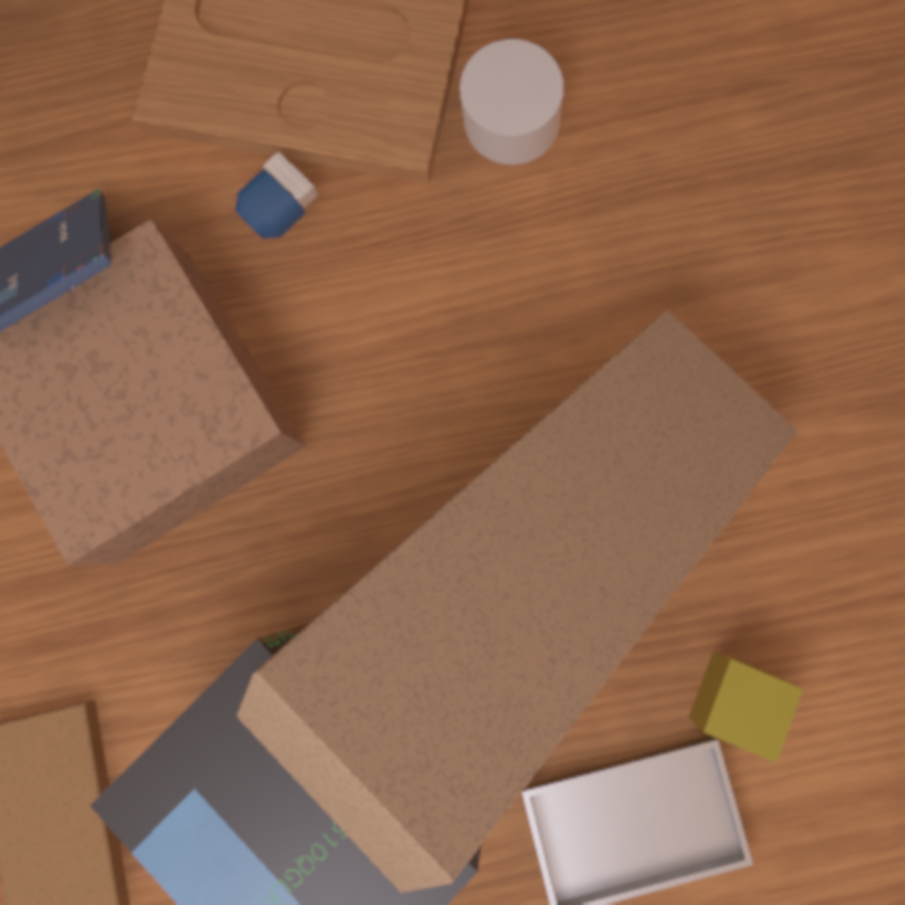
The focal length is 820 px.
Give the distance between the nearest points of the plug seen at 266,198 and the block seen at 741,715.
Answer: Approximately 25.8 cm.
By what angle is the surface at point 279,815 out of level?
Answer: Approximately 0°.
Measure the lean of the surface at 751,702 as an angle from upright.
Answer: Approximately 90°.
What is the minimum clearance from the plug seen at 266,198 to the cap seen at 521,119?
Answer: Approximately 7.2 cm.
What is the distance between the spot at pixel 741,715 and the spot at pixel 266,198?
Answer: Approximately 28.6 cm.
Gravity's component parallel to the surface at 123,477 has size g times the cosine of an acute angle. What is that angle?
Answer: Approximately 90°.
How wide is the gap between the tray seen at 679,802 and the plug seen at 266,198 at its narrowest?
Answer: Approximately 25.6 cm.
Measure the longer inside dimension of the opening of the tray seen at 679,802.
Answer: Approximately 7.6 cm.
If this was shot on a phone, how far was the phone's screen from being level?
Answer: Approximately 9°.
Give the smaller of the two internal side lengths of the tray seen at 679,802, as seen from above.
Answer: Approximately 4.4 cm.
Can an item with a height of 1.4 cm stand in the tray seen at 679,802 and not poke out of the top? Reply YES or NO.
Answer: NO.
